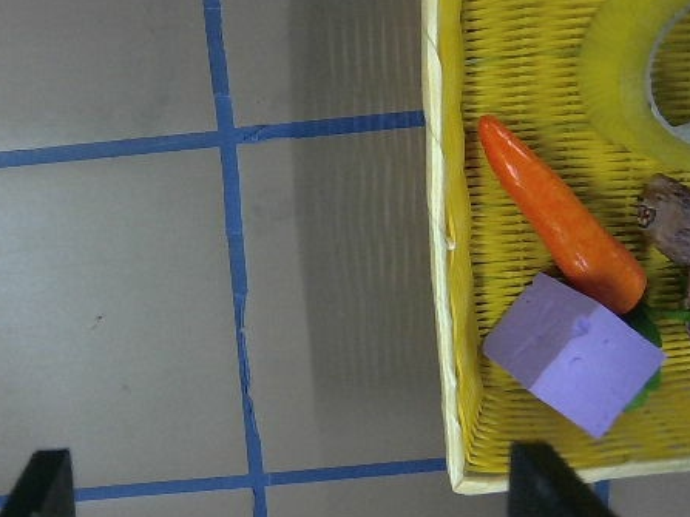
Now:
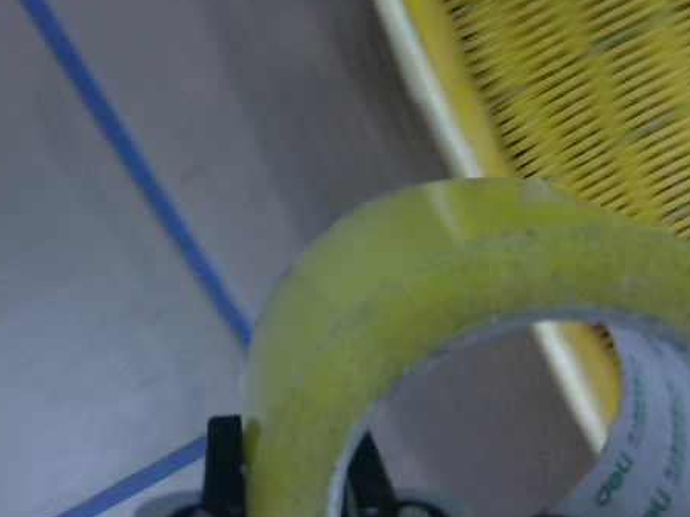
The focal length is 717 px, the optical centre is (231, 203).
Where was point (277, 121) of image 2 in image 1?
out of view
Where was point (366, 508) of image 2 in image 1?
on the gripper
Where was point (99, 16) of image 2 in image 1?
out of view
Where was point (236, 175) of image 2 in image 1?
out of view
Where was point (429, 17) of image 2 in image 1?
out of view
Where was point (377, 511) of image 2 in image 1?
on the gripper
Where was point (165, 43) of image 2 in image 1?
out of view
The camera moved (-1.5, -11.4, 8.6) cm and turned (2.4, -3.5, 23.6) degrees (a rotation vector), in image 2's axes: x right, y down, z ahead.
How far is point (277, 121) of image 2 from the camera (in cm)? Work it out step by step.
Same point in image 1: out of view, so can't triangulate
Depth: about 32.2 cm
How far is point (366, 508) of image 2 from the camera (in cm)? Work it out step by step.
Same point in image 1: it moves with the camera, so can't triangulate
Depth: about 12.7 cm
